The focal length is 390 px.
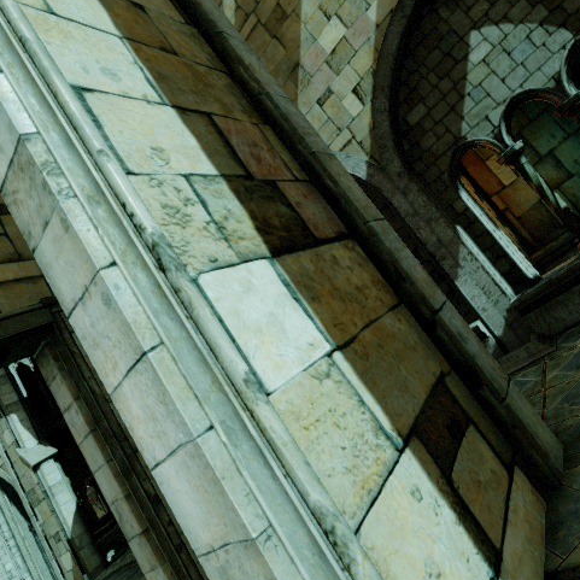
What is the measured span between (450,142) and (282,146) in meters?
3.66

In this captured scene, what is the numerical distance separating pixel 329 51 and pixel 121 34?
4.84m

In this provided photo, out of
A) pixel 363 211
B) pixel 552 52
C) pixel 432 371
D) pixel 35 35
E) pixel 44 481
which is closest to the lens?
pixel 35 35

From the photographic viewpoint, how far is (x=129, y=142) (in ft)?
7.23

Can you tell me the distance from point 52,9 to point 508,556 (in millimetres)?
4292

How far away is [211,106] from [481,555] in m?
3.45

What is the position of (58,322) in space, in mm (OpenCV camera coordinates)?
(-3159, 411, 5762)

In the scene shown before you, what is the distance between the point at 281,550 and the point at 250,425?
474 mm

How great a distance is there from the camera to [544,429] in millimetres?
3150

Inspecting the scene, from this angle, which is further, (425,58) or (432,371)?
(425,58)

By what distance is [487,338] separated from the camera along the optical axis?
5.96m

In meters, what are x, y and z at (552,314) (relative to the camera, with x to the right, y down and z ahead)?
(3.86, 0.35, 5.33)

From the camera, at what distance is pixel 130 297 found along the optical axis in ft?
5.97

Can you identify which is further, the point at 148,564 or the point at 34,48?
the point at 148,564

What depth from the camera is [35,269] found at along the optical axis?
600cm

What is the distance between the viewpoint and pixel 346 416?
6.72ft

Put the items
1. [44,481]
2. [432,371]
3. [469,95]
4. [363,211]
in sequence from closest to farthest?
[432,371]
[363,211]
[469,95]
[44,481]

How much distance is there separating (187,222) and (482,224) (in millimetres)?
5072

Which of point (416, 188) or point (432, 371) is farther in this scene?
point (416, 188)

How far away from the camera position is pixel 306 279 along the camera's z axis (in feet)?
8.27

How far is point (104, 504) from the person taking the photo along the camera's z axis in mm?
42131

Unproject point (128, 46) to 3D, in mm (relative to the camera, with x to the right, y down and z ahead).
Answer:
(-1160, -1778, 2782)

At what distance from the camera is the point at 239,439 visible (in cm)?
172
